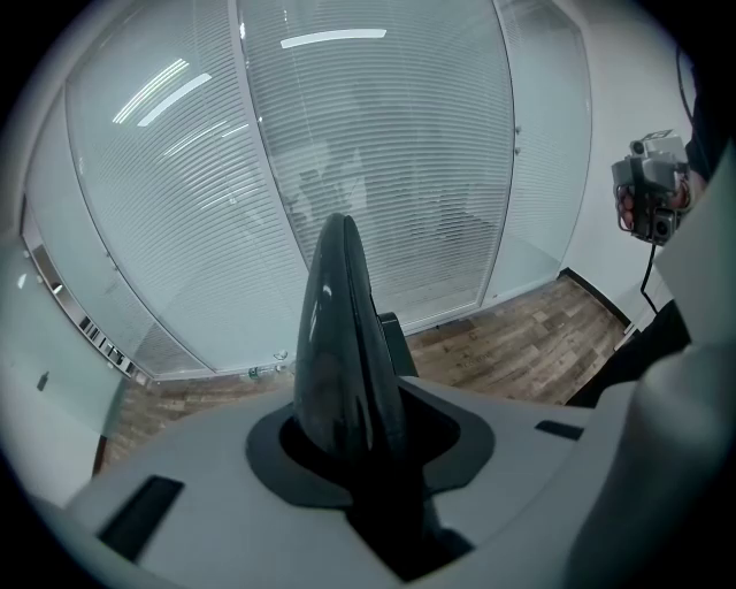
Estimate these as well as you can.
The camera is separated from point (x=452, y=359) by 102.9 centimeters.
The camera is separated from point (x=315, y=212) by 64.5 centimeters.
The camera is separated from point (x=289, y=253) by 69.9 centimeters.
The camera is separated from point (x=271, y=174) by 50.4 centimeters.
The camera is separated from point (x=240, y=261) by 66.9 centimeters.
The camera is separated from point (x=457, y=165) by 62.5 centimeters.
